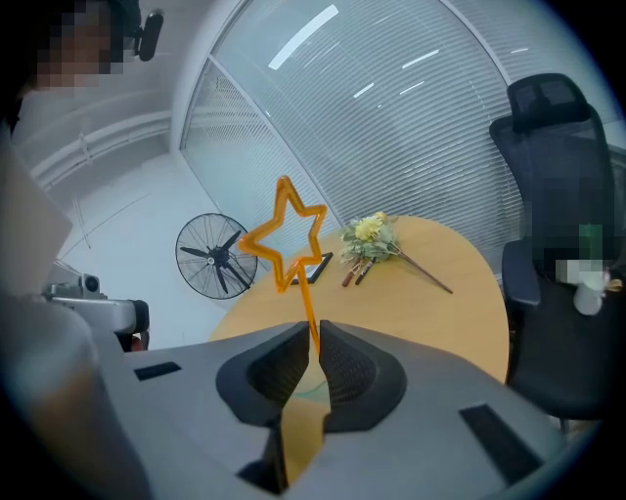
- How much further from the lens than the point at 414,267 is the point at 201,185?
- roughly 41.4 inches
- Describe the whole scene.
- A fisheye view shows a grey and black gripper holding an orange star outline on a stick. Behind it is a light wooden table with a bunch of artificial-looking flowers and a few small items on it. A black fan stands to the left, a black office chair is on the right, and glass panels with blinds are in the background.
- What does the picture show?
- A gripper holds an orange star-shaped wand in front of a rounded wooden table in an office.
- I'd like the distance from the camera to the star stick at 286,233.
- roughly 45.5 inches
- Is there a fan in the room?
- Yes, there is a black fan to the left of the table.
